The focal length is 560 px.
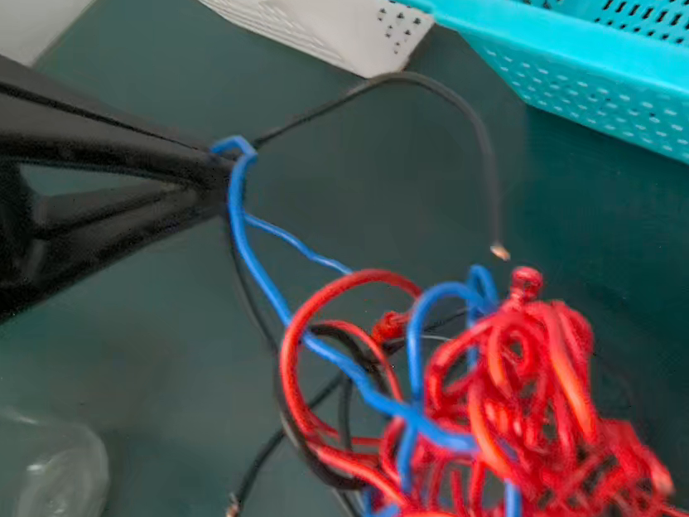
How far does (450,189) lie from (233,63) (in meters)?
0.247

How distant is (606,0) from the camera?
305mm

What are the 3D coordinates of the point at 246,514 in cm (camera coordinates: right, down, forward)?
(-4.2, 11.5, 29.4)

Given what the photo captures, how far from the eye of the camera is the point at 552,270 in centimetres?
25.3

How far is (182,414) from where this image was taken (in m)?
0.347

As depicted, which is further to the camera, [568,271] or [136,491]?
[136,491]

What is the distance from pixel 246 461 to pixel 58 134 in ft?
0.602

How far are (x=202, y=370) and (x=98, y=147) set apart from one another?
193mm

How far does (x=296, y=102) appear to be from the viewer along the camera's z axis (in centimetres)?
42.2

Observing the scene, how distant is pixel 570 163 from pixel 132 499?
28.3cm

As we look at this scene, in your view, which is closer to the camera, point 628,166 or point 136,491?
point 628,166

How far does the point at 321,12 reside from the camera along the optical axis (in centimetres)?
31.3

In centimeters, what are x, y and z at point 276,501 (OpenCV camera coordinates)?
(-2.8, 10.8, 28.7)

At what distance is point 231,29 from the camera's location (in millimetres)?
514

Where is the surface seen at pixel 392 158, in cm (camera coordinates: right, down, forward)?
(3.2, -5.7, 34.6)

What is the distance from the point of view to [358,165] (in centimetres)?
35.9

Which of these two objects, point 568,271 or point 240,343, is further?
point 240,343

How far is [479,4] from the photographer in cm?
20.3

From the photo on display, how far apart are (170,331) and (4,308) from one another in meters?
0.187

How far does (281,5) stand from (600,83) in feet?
0.564

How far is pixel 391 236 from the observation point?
12.59 inches
